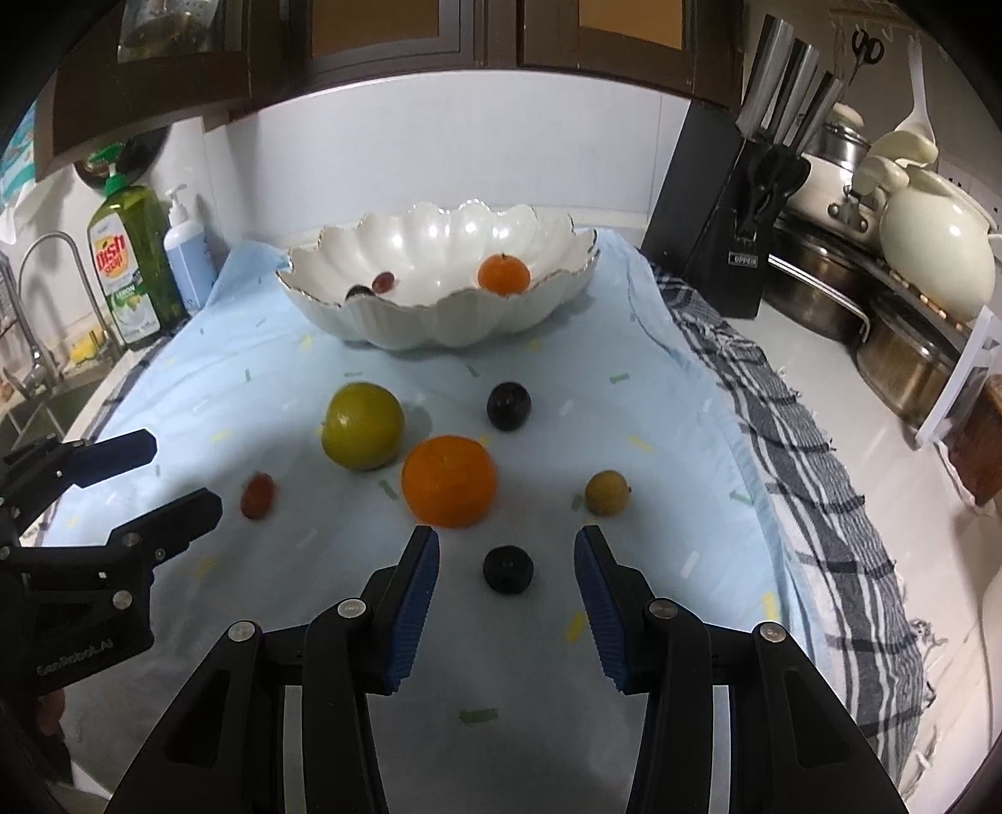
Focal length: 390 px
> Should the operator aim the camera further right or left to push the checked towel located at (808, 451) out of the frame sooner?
left
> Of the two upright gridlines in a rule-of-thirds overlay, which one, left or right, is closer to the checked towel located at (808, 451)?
right
